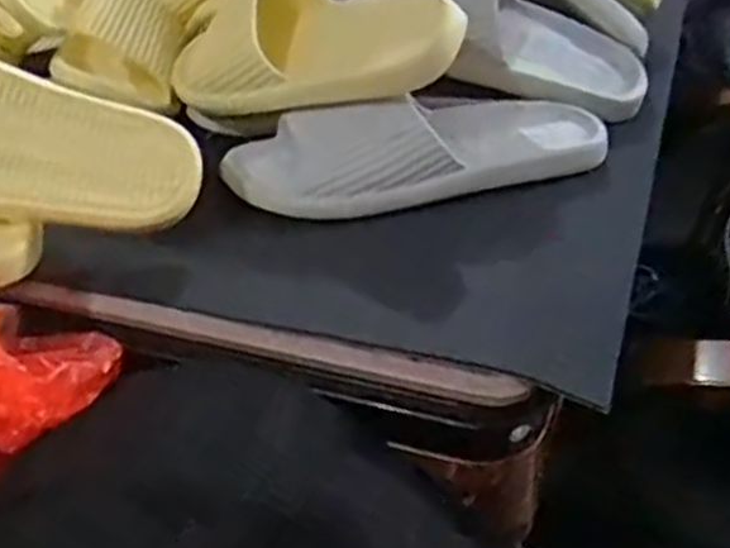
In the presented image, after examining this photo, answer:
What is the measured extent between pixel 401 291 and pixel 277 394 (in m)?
0.101

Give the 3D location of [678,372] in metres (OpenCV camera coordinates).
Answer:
(0.248, 0.078, 0.751)

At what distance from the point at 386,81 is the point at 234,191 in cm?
12.9

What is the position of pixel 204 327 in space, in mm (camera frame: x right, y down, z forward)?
(-94, 31, 551)

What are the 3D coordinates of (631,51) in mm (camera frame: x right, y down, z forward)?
(225, -188, 791)

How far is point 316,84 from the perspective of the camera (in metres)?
0.650

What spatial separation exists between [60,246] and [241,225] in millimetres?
145

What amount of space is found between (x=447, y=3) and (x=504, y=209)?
5.68 inches

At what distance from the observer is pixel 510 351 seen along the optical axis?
535 millimetres

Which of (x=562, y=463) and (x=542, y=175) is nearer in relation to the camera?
(x=542, y=175)

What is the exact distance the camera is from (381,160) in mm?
642

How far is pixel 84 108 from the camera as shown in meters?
0.591

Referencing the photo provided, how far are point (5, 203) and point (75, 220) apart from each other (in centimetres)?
4.6

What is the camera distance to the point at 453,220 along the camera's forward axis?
2.078ft

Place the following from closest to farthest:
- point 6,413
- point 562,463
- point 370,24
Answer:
point 6,413 → point 370,24 → point 562,463

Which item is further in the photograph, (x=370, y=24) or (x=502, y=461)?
(x=370, y=24)

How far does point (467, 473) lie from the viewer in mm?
533

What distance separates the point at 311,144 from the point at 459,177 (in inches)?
4.15

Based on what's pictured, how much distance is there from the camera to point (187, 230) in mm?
612

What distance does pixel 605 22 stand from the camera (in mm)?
797

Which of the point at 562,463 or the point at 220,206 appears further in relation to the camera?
the point at 562,463

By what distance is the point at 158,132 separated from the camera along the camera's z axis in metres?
0.591

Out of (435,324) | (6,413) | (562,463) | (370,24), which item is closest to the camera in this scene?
(6,413)
